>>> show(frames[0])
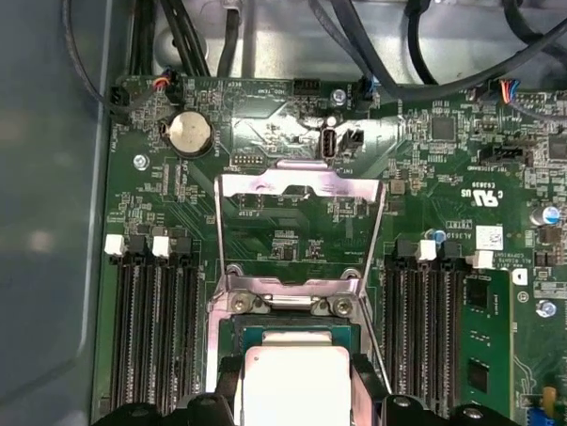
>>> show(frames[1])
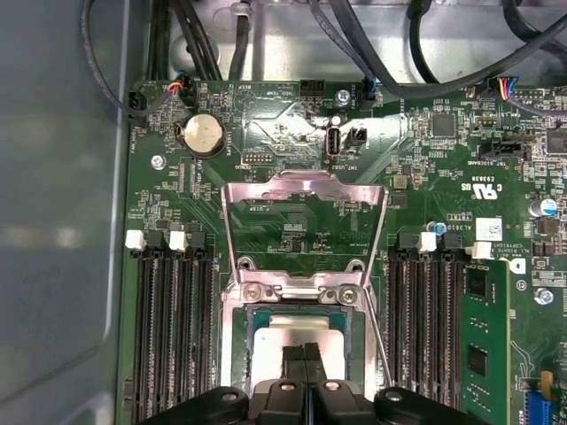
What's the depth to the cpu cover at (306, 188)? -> I'd estimate 174 millimetres.
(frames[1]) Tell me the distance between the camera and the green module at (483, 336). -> Roughly 152 millimetres.
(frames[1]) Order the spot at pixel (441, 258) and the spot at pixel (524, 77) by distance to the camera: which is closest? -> Going with the spot at pixel (441, 258).
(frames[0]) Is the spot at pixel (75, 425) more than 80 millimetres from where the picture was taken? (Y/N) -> Y
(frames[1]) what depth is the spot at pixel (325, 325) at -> I'd say 167 millimetres.
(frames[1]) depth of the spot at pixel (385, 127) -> The camera is 180 millimetres from the spot at pixel (385, 127).
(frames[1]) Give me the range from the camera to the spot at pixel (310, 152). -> Close to 180 millimetres.
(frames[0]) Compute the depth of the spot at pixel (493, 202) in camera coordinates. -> Close to 181 millimetres.
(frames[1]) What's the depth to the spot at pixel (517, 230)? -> Around 175 millimetres.
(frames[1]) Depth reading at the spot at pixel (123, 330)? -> It's roughly 174 millimetres from the lens.
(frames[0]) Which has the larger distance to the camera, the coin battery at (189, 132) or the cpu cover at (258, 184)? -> My answer is the coin battery.
